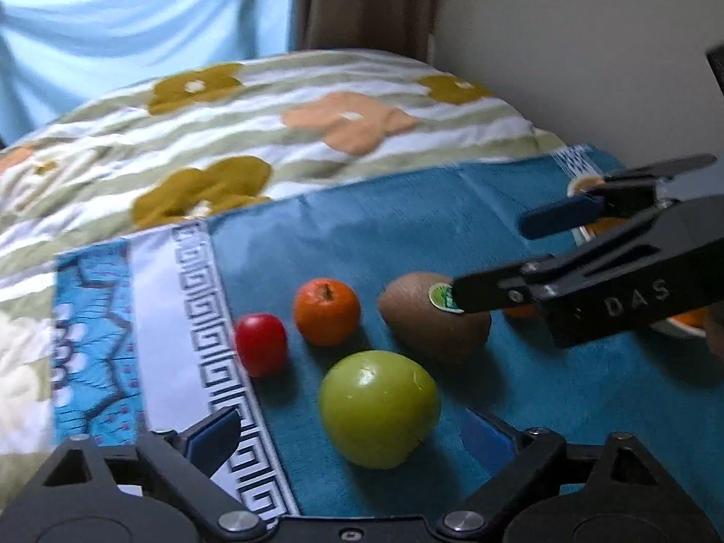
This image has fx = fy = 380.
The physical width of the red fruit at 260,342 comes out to 2.8cm.
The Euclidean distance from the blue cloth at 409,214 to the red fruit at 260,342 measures 16.9cm.
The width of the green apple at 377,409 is 5.3cm.
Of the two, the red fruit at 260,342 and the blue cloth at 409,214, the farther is the blue cloth.
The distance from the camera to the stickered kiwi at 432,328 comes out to 20.0cm.
